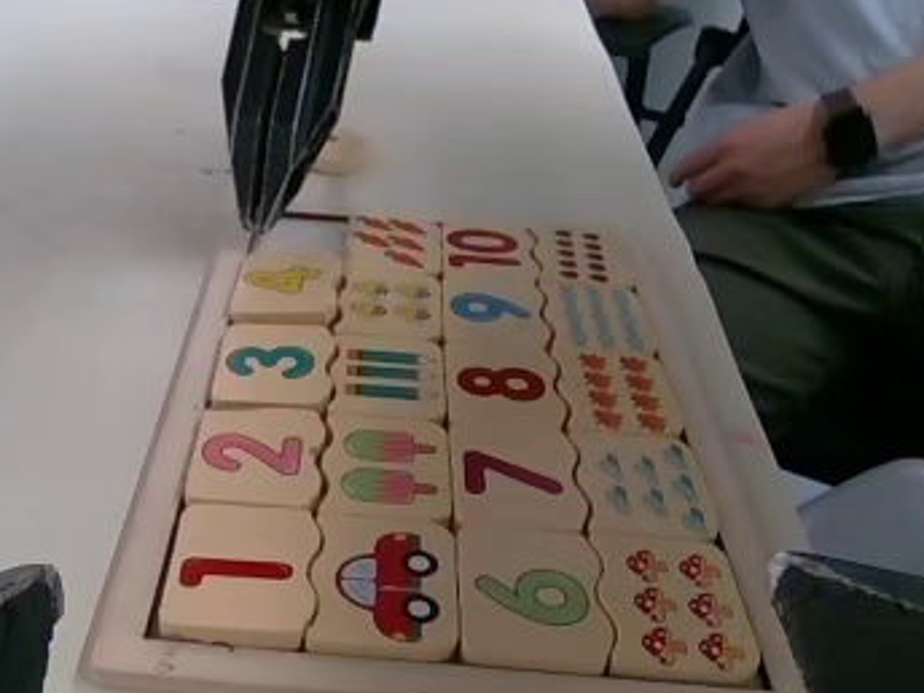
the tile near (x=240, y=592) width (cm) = 2.7
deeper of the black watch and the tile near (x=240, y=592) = black watch
